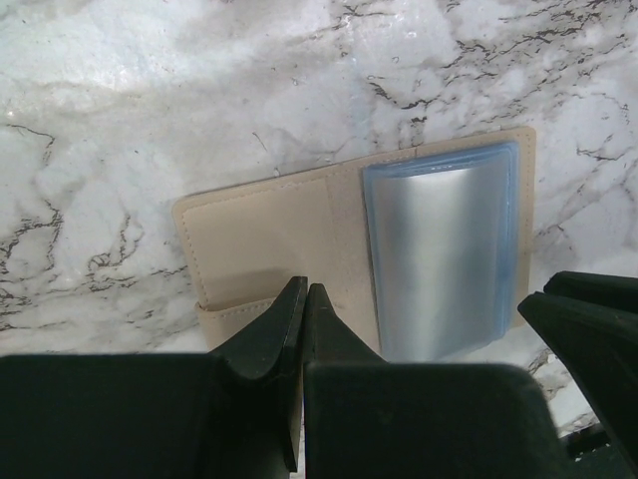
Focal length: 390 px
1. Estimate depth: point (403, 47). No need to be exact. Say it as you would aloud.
one hundred fifty-two millimetres
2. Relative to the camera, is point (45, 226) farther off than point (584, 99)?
nope
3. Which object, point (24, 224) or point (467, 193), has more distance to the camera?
point (467, 193)
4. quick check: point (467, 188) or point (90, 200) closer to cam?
point (90, 200)
